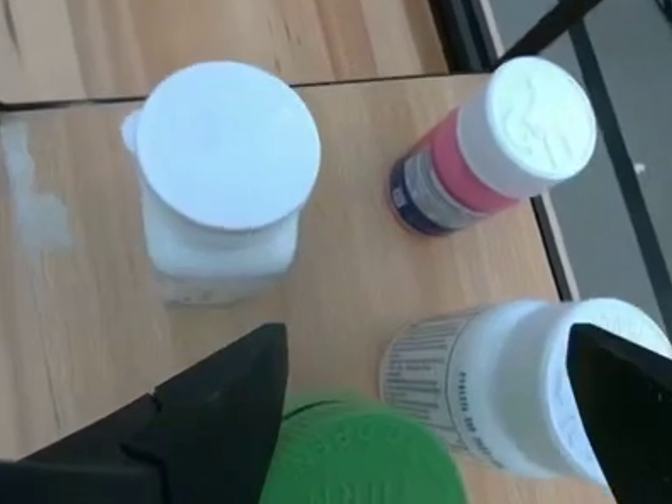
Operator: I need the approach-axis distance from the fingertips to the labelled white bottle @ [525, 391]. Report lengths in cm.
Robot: 1.4 centimetres
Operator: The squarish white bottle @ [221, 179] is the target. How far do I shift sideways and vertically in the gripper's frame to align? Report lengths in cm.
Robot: 4.5 centimetres left, 2.9 centimetres up
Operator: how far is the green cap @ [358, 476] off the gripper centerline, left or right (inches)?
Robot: 0.6 inches left
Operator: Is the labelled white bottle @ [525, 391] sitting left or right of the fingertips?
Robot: right
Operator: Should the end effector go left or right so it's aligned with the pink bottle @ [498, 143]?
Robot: right
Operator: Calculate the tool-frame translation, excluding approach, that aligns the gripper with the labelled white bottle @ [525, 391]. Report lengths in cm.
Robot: 2.3 centimetres right, 2.1 centimetres down
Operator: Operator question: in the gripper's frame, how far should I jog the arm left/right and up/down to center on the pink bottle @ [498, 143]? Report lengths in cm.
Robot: 2.2 centimetres right, 2.9 centimetres up
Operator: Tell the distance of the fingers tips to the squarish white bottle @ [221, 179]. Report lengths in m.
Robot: 0.056 metres
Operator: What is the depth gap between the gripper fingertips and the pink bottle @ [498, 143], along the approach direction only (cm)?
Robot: 6.0 centimetres
